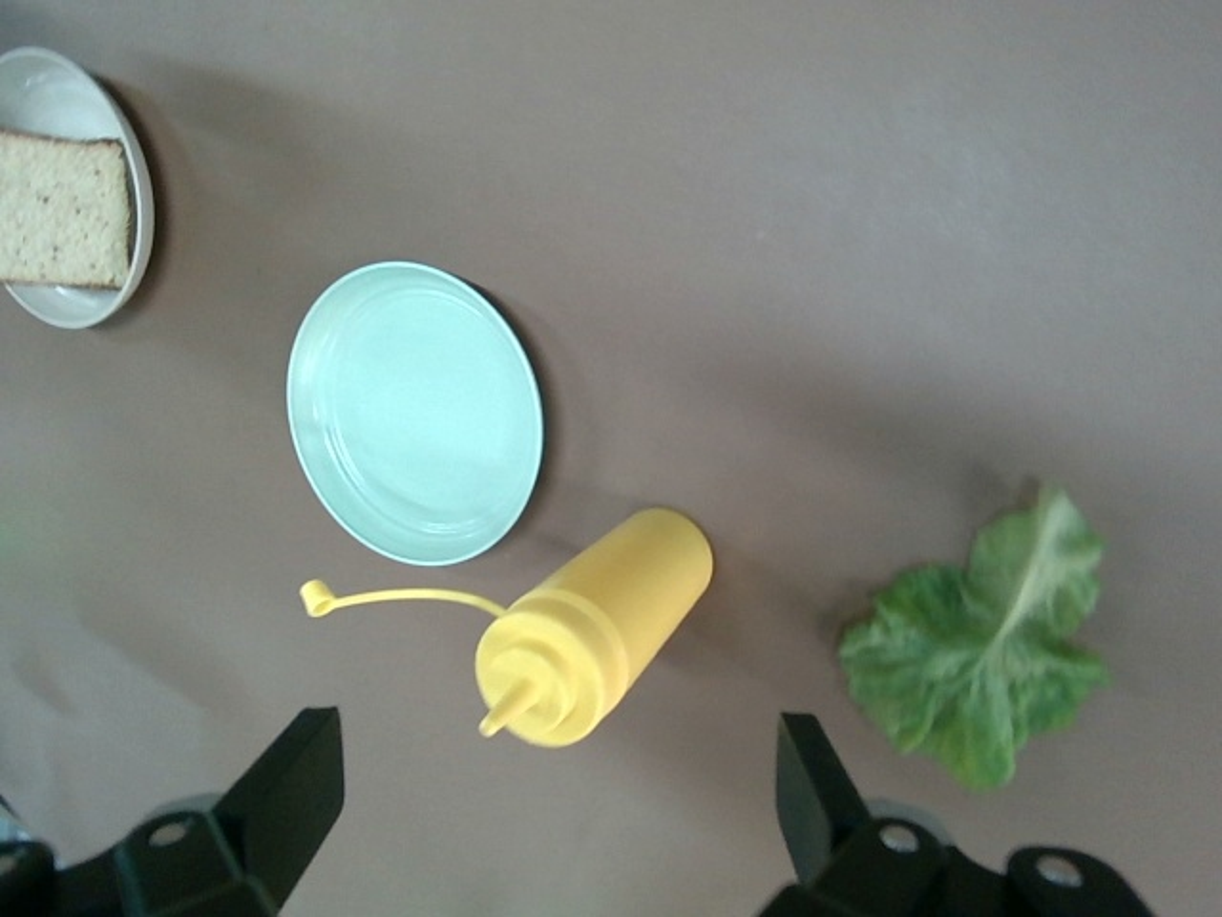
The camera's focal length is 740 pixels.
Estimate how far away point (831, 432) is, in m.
0.404
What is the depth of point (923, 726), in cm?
41.0
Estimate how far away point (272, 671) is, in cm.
61.8
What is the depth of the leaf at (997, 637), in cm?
40.1
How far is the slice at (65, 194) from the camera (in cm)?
55.1
